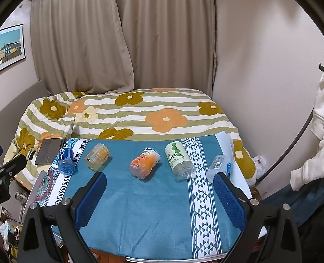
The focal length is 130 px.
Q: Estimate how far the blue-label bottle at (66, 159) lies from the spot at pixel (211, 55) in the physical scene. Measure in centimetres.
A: 150.4 centimetres
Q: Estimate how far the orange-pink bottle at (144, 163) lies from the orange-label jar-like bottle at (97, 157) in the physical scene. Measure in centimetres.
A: 15.4 centimetres
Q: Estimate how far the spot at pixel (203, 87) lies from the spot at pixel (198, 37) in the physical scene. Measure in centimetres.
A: 60.4 centimetres
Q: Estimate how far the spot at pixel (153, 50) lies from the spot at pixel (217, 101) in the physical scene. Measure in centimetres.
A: 88.3 centimetres
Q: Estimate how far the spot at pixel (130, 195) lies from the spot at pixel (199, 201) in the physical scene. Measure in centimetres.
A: 19.0 centimetres
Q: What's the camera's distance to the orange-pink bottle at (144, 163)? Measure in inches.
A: 13.9 inches
